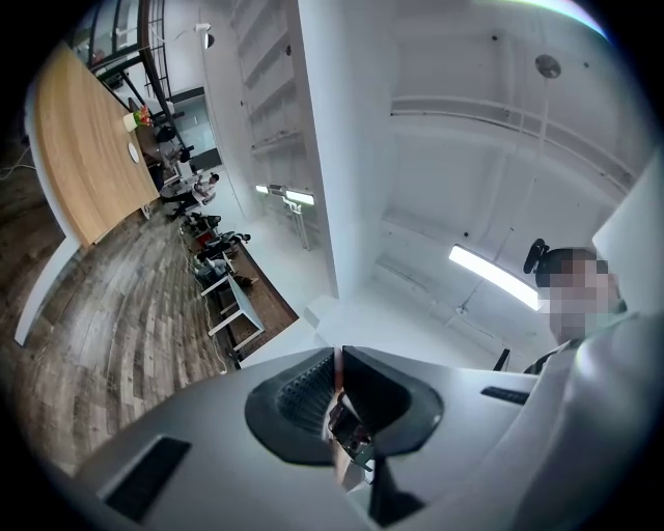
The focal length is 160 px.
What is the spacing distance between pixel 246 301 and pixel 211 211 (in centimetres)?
471.6

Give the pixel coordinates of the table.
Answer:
[87,157]

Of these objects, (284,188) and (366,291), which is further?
(284,188)

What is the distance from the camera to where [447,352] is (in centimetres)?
192.1

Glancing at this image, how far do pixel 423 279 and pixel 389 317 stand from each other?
0.880 metres

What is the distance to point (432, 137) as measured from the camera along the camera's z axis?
1379 mm

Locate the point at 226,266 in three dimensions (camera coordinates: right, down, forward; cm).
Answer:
(-271.8, -4.5, 347.4)

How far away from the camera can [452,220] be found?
1.759 m

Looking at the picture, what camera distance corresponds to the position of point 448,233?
1913mm

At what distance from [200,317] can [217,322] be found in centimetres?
63.3

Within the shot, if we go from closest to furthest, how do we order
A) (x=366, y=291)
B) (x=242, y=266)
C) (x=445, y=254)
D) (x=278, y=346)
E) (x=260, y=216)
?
(x=445, y=254) → (x=278, y=346) → (x=366, y=291) → (x=242, y=266) → (x=260, y=216)

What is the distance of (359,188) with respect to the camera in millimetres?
1820

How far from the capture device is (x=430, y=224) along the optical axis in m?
2.052

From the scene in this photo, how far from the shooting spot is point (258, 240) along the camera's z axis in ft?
16.838

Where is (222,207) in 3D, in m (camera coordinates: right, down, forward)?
(-4.539, -2.425, 5.301)

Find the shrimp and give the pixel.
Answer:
[338, 374]

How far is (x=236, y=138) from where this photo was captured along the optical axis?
14.457ft

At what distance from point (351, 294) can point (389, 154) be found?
240.1cm

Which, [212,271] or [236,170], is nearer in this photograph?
[212,271]
